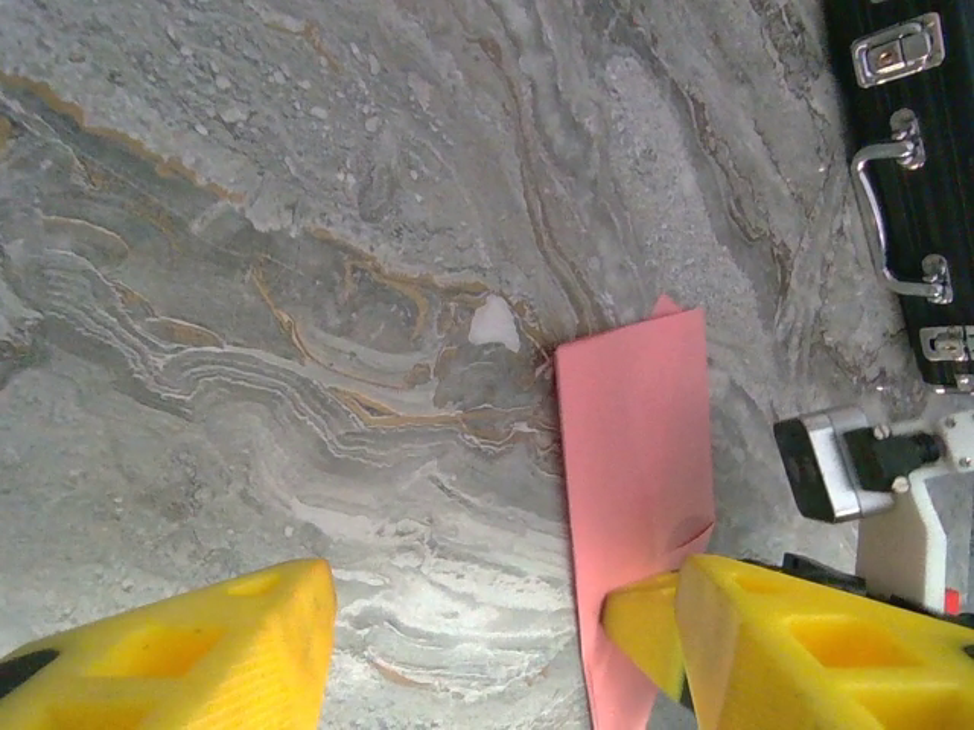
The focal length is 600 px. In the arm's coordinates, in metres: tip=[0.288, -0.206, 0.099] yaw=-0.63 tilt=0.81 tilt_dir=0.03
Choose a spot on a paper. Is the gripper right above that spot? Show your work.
Paper: at (633, 396)
Where the gripper would land: (298, 501)
Error right in the image ≈ 0.134 m
Error up in the image ≈ 0.025 m
Image right, in the arm's axes = (cos(yaw), sin(yaw)) = (cos(-0.63), sin(-0.63)) = (0.808, -0.589)
Image up, in the arm's axes = (-sin(yaw), cos(yaw)) = (0.589, 0.808)
Move = error right · image right + error up · image up = 0.134 · (0.808, -0.589) + 0.025 · (0.589, 0.808) = (0.123, -0.059) m
Target = tip + move = (0.288, -0.206) + (0.123, -0.059) = (0.411, -0.265) m
Distance to move = √(0.123² + (-0.059)²) = 0.136 m
Lined up (within 0.02 m)? 0.136 ≥ 0.02, so no
